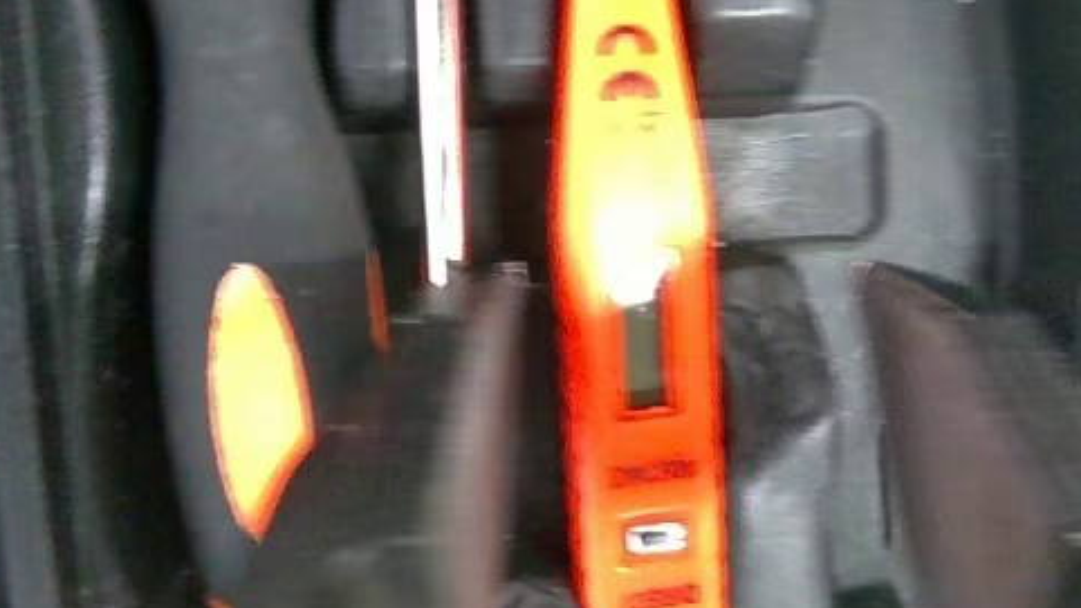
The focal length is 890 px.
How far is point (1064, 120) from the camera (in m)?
0.119
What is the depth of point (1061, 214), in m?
0.121
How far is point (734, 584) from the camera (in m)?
0.107
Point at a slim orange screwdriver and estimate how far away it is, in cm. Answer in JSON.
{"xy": [633, 223], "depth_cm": 9.5}
